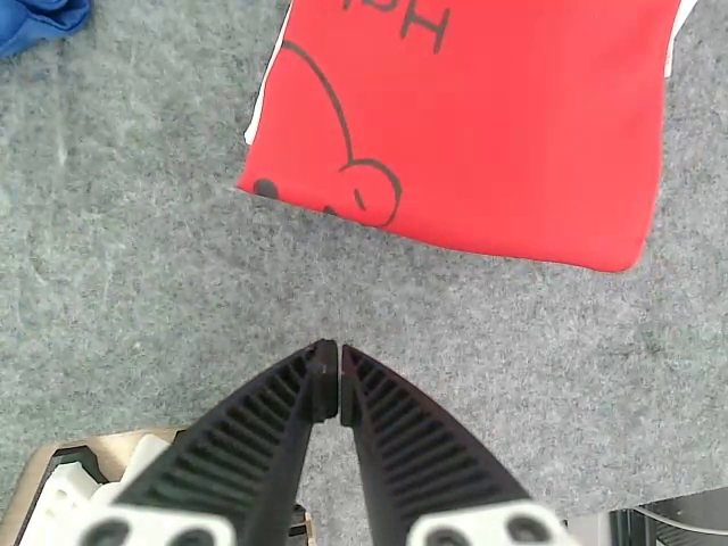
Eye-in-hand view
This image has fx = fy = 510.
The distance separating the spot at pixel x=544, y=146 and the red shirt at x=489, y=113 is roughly 2.3 centimeters.
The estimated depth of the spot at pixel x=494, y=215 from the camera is 18.1 centimeters.
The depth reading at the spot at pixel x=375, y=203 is 17.8 centimeters.
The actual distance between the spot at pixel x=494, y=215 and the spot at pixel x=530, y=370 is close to 14.0 centimeters.
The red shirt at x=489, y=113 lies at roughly 18.2 centimeters from the camera.
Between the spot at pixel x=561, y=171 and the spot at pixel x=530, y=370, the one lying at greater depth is the spot at pixel x=530, y=370.
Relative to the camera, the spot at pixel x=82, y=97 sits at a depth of 22.2 centimeters.
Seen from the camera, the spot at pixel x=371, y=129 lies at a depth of 17.9 centimeters.
